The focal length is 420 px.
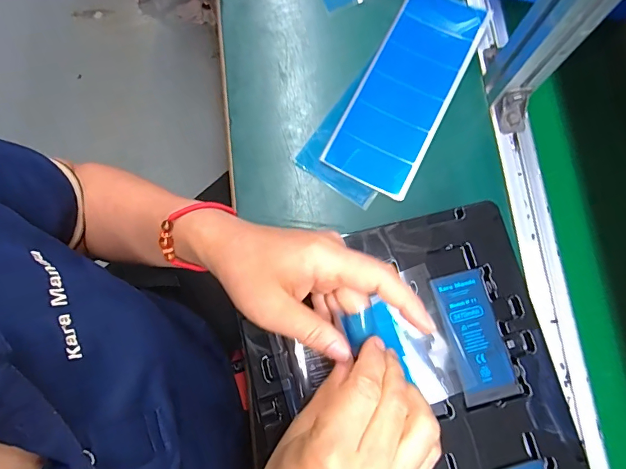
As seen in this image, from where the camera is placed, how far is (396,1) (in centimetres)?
51.4

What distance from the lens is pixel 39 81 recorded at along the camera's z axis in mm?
1419

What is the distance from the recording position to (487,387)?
1.043 feet

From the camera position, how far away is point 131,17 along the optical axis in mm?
1342

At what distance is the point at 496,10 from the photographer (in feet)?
1.740

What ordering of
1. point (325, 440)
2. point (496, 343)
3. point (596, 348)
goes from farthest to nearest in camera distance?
1. point (596, 348)
2. point (496, 343)
3. point (325, 440)

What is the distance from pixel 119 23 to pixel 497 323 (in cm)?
146.7

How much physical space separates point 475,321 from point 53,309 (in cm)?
29.3

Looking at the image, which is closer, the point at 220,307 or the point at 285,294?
the point at 285,294

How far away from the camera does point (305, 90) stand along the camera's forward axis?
19.09 inches

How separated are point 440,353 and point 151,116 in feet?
4.761

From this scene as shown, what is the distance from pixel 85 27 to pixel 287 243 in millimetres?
1439

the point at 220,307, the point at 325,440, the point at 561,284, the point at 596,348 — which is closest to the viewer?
the point at 325,440

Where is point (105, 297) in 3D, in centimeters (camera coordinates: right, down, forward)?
(-13.6, 4.2, 27.3)

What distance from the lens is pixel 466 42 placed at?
49.6 cm

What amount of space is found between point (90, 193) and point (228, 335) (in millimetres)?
287

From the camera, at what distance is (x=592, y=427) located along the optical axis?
1.367 feet

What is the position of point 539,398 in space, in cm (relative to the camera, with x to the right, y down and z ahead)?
(18.0, 13.0, 32.8)

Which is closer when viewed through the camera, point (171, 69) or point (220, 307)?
point (220, 307)

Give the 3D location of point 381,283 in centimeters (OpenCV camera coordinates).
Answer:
(3.9, 2.8, 23.6)

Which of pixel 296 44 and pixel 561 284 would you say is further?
pixel 296 44

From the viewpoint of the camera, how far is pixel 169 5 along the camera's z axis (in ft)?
4.445

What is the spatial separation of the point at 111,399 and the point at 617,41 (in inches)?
33.32
